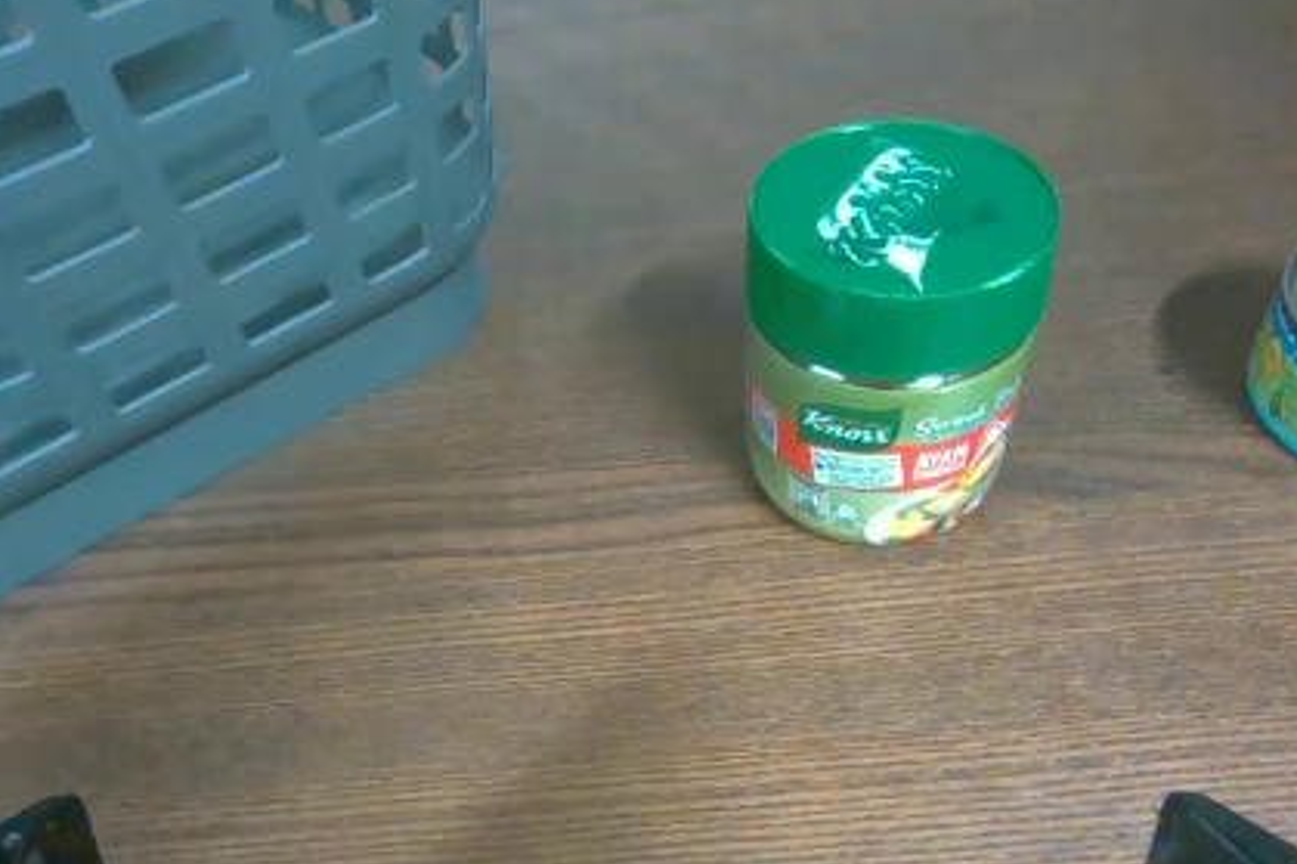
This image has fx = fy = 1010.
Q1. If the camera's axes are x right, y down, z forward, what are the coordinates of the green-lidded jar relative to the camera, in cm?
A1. (5.9, -5.7, 21.6)

